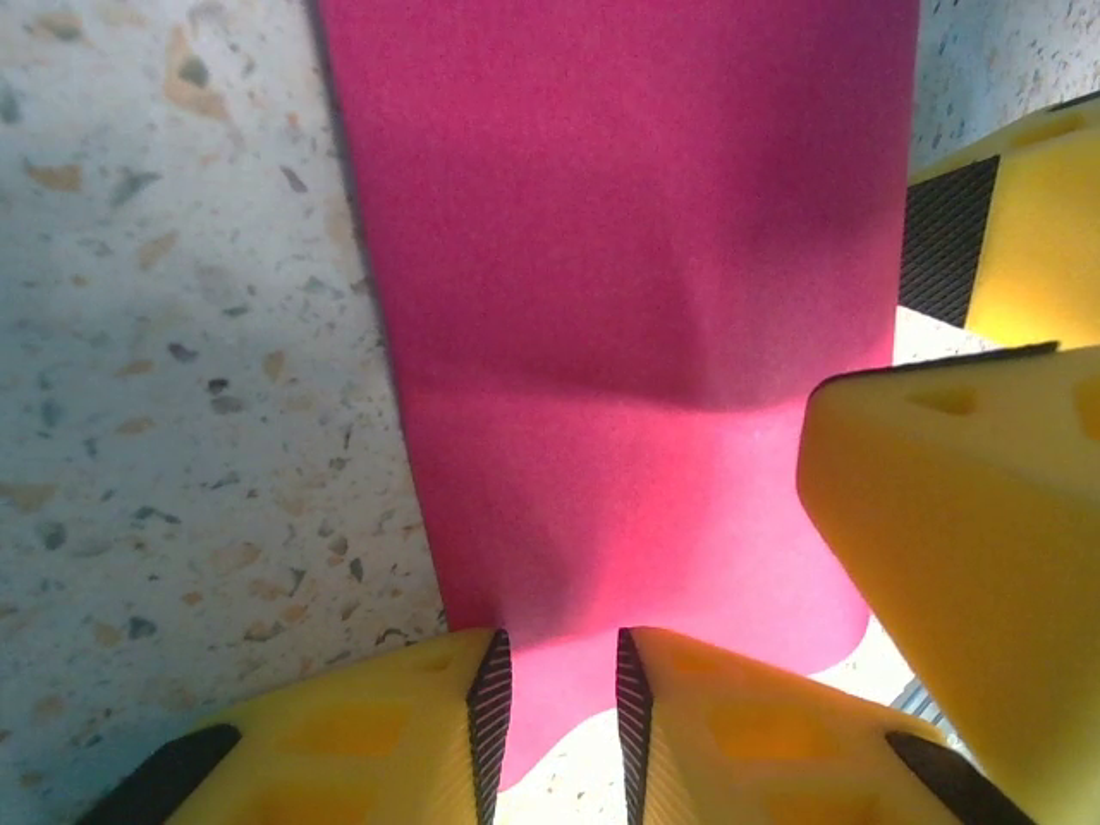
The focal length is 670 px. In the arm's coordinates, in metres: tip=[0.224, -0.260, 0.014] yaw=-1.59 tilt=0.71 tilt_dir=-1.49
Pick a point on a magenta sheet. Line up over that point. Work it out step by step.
Magenta sheet: at (631, 205)
Where the gripper would land: (539, 640)
Offset right in the image ≈ 0.013 m
Offset up in the image ≈ 0.059 m
Image right, in the arm's axes = (cos(yaw), sin(yaw)) = (cos(-1.59), sin(-1.59)) = (-0.019, -1.000)
Image up, in the arm's axes = (-sin(yaw), cos(yaw)) = (1.000, -0.019)
Move = offset right × image right + offset up × image up = 0.013 × (-0.019, -1.000) + 0.059 × (1.000, -0.019) = (0.059, -0.014) m
New position = tip + move = (0.224, -0.260) + (0.059, -0.014) = (0.283, -0.274) m
Distance to move = √(0.059² + (-0.014)²) = 0.061 m
Lined up before the move (within 0.02 m)? 0.061 ≥ 0.02, so no
